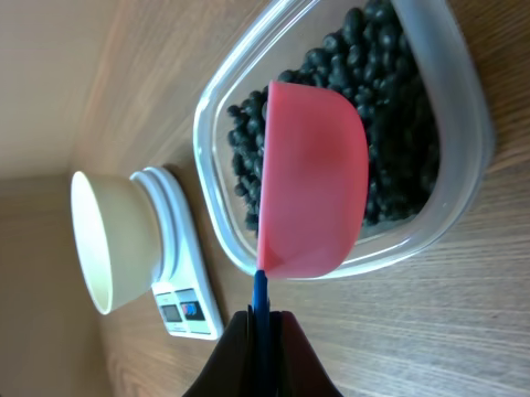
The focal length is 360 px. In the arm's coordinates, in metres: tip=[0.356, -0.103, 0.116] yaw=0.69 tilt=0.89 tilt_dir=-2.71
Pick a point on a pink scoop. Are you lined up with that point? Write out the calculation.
Pink scoop: at (315, 167)
Spot straight below the gripper: (395, 266)
Offset right in the picture: about -0.009 m
Offset up in the picture: about 0.040 m
Picture right, in the arm's axes = (cos(yaw), sin(yaw)) = (cos(0.69), sin(0.69)) = (0.771, 0.637)
Picture up, in the arm's axes = (-sin(yaw), cos(yaw)) = (-0.637, 0.771)
Move = offset right * picture right + offset up * picture up = -0.009 * (0.771, 0.637) + 0.040 * (-0.637, 0.771) = (-0.032, 0.025) m
New position = tip + move = (0.356, -0.103) + (-0.032, 0.025) = (0.324, -0.078) m
Length of the move = sqrt((-0.032)^2 + 0.025^2) = 0.041 m
Lined up (within 0.02 m)? 0.041 >= 0.02, so no
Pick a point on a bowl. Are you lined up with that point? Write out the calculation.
Bowl: at (289, 28)
Spot straight below the gripper: (395, 266)
Offset right in the picture: about -0.062 m
Offset up in the picture: about 0.094 m
Picture right, in the arm's axes = (cos(yaw), sin(yaw)) = (cos(0.69), sin(0.69)) = (0.771, 0.637)
Picture up, in the arm's axes = (-sin(yaw), cos(yaw)) = (-0.637, 0.771)
Move = offset right * picture right + offset up * picture up = -0.062 * (0.771, 0.637) + 0.094 * (-0.637, 0.771) = (-0.108, 0.033) m
New position = tip + move = (0.356, -0.103) + (-0.108, 0.033) = (0.248, -0.070) m
Length of the move = sqrt((-0.108)^2 + 0.033^2) = 0.113 m
Lined up (within 0.02 m)? 0.113 >= 0.02, so no
